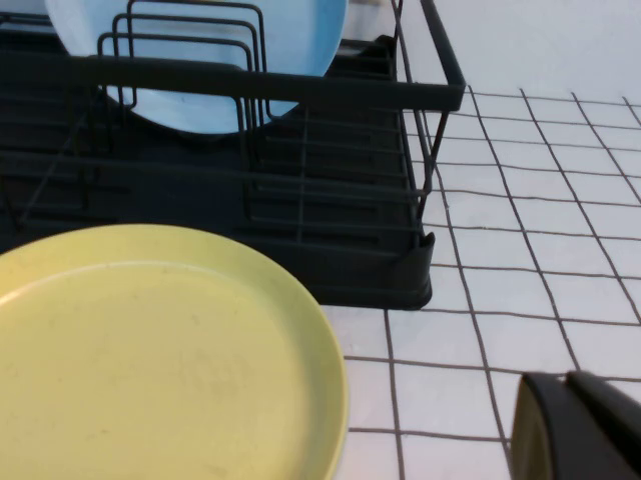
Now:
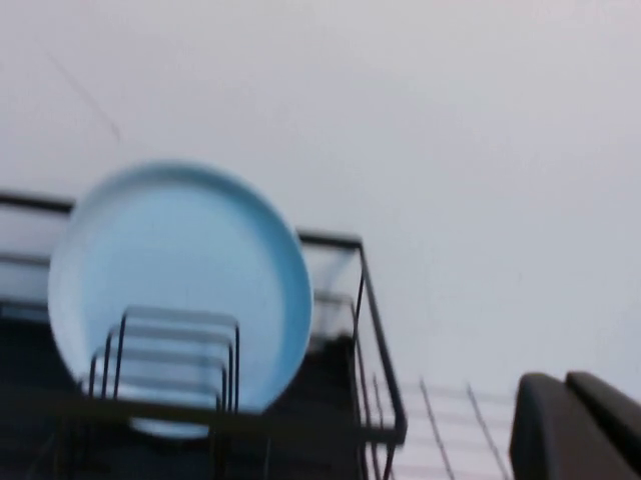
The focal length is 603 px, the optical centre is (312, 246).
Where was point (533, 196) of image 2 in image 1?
out of view
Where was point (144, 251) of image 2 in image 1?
out of view
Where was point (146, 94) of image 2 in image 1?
out of view
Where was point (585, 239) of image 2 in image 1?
out of view
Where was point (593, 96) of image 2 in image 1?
out of view
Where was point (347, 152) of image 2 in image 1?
out of view
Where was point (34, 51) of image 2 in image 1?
out of view
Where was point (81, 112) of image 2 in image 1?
out of view
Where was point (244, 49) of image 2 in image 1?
out of view
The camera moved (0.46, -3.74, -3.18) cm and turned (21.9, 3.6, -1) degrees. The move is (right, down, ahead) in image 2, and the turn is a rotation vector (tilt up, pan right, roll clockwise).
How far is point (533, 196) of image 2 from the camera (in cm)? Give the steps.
Match in image 1: out of view, so can't triangulate
Depth ≈ 54.9 cm
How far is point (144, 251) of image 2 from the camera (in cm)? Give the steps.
Match in image 1: out of view, so can't triangulate
Depth ≈ 47.6 cm
